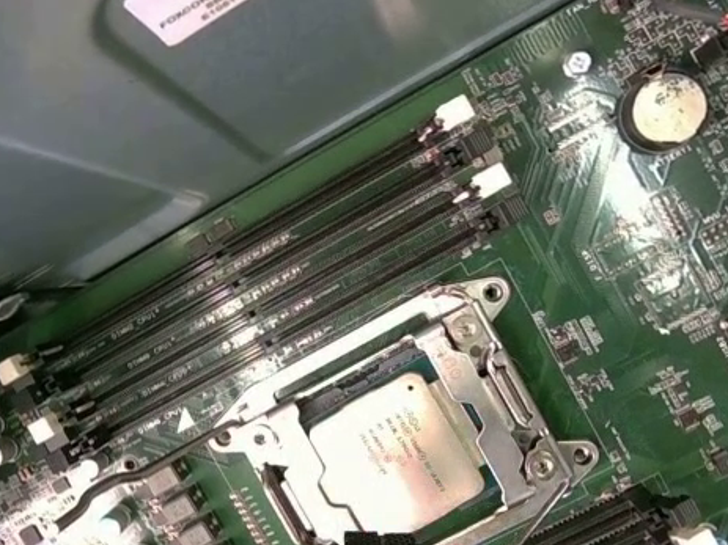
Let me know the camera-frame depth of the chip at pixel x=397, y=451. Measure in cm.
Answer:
around 18.2 cm
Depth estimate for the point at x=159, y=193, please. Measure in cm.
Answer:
around 15.4 cm
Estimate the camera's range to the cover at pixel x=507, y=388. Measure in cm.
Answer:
around 18.2 cm
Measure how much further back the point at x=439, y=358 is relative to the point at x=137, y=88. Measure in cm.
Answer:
around 8.8 cm
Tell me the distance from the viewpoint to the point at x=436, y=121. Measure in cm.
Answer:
around 17.4 cm
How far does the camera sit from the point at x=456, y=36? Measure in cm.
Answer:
around 16.4 cm
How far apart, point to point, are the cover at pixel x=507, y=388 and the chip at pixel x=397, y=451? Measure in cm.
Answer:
around 3.7 cm
